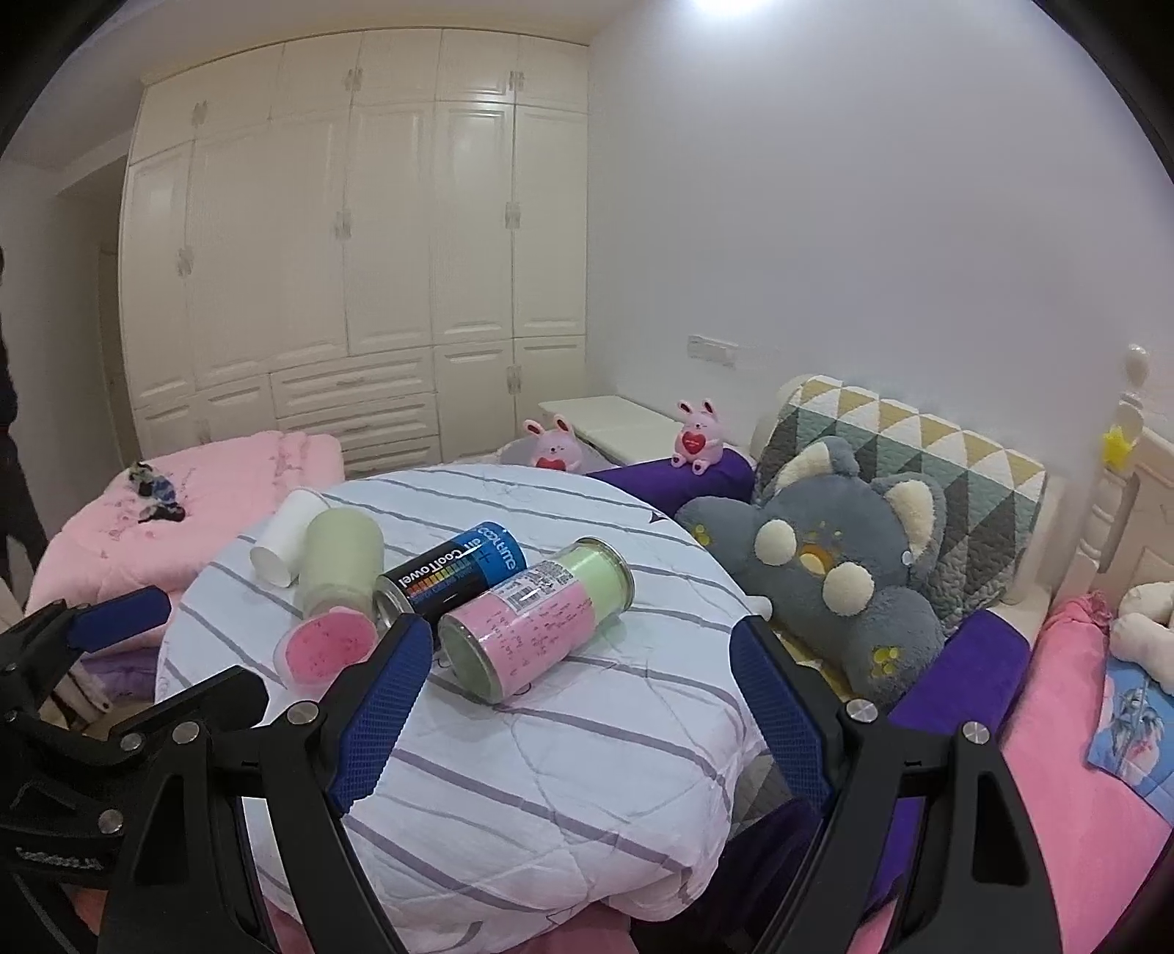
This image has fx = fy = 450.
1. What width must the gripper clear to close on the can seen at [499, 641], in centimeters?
6.3
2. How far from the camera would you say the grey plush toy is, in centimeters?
70.2
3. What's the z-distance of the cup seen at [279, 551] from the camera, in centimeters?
34.9
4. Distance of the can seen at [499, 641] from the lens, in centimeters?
25.3
